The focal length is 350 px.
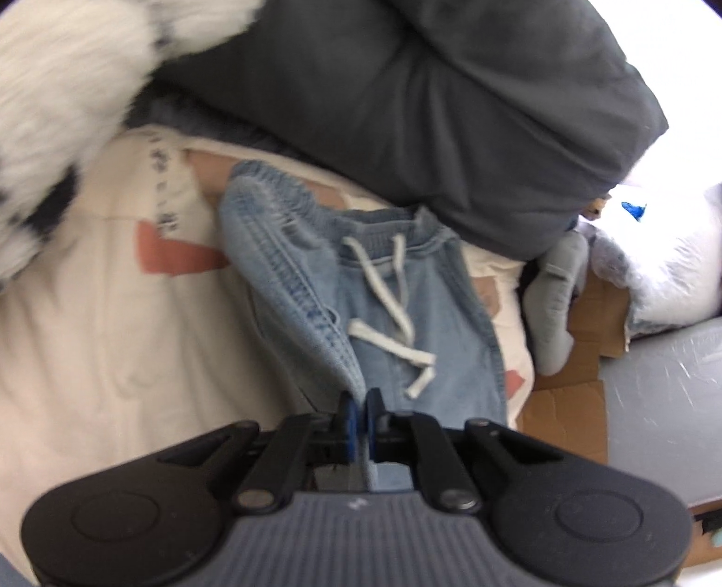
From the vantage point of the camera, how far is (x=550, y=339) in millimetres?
594

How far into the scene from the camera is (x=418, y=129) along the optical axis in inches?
14.09

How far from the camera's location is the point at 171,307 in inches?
8.60

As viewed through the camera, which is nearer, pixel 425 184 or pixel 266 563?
pixel 266 563

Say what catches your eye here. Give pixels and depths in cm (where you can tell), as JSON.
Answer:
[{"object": "white drawstring", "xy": [393, 314], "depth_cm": 35.8}, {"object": "white spotted fluffy blanket", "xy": [58, 105]}, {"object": "dark grey pillow", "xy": [430, 105], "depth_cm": 33.0}, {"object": "cream printed bedsheet", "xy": [105, 341], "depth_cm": 17.7}]

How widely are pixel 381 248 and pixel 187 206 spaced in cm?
21.2

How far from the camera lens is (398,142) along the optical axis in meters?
0.366

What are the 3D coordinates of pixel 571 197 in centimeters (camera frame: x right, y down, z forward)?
(34.5, -16.4, 47.8)

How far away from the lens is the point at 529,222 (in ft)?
1.664

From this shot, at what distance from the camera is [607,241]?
0.634m

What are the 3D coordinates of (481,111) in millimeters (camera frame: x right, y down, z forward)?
(139, -213, 344)

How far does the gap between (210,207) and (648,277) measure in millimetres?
805

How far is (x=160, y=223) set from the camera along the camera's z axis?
230 millimetres

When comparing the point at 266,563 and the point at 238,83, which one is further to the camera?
the point at 238,83

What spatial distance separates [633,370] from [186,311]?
92.6 centimetres

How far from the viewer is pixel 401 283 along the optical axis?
0.383 meters

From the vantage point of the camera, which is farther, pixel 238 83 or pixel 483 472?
pixel 238 83

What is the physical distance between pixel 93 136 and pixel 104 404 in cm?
15.6
